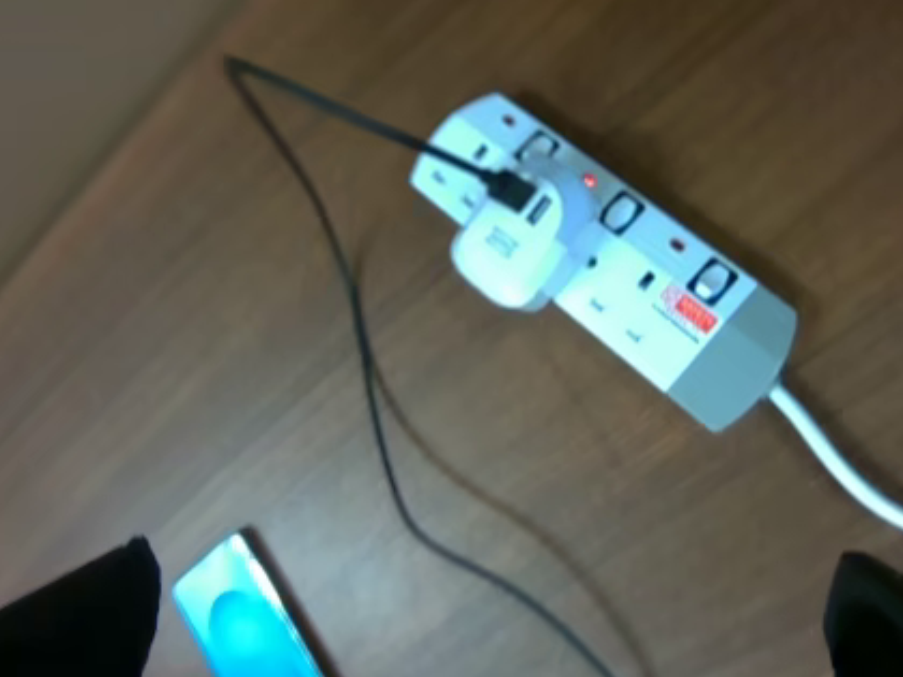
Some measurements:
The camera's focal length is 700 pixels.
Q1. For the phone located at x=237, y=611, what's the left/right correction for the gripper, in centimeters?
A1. Left by 15.6cm.

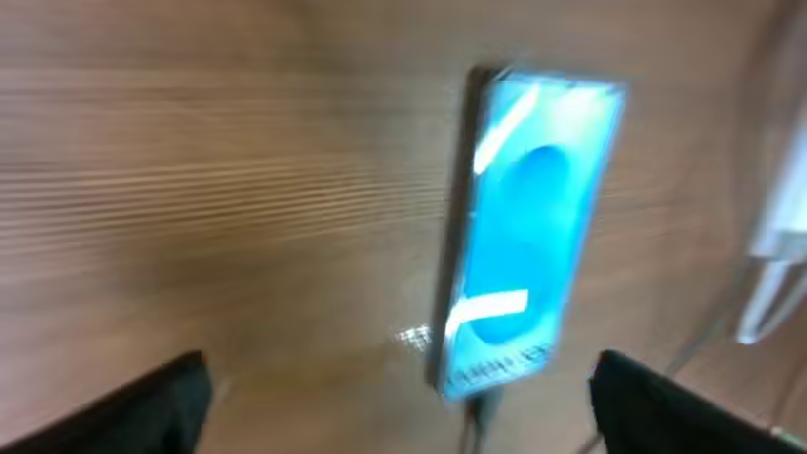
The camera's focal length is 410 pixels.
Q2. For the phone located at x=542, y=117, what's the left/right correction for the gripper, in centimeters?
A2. Right by 5.1cm.

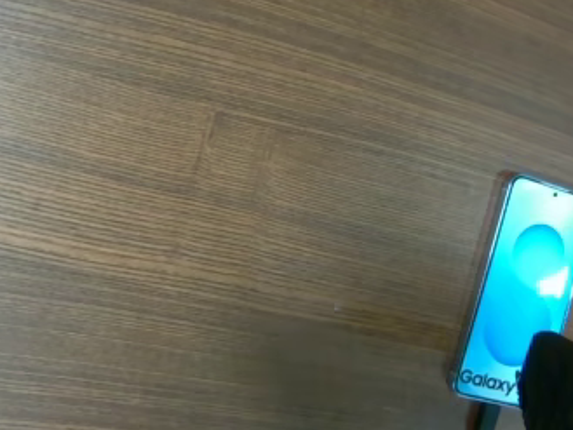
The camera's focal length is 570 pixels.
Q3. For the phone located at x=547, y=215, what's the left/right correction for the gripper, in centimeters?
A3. Right by 19.3cm.

